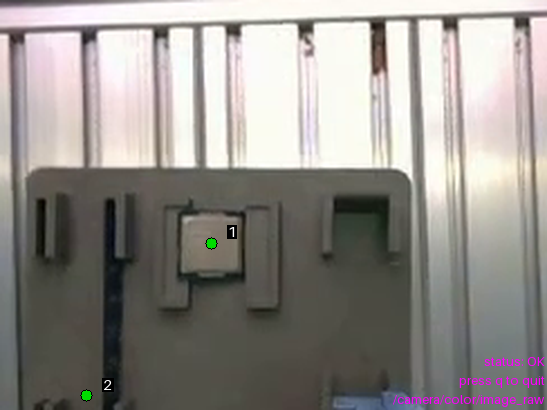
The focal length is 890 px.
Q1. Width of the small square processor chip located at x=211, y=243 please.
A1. approx. 3.3 centimetres

